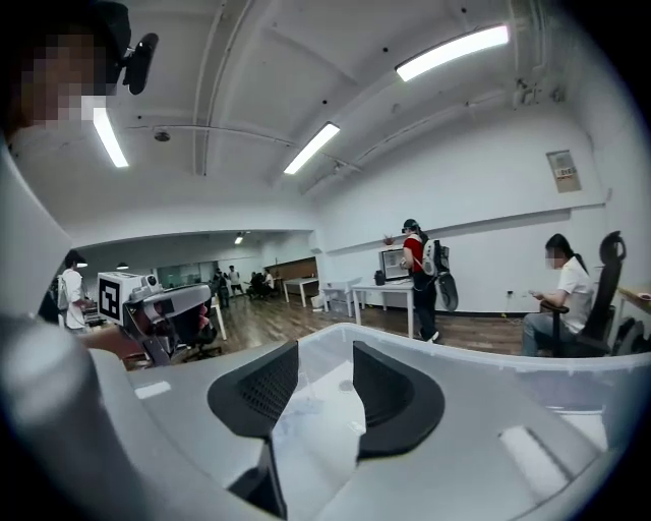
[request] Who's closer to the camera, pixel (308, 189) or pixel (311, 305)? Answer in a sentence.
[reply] I'd say pixel (308, 189).
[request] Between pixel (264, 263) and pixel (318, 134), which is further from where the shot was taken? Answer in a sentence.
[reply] Pixel (264, 263) sits farther back.
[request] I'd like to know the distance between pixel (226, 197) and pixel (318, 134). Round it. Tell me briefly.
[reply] Close to 2.3 meters.
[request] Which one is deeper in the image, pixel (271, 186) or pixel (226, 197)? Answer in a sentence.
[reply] It would be pixel (271, 186).
